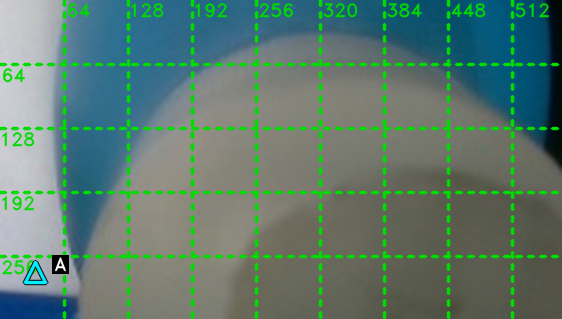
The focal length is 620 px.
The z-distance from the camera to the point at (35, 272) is twelve inches.
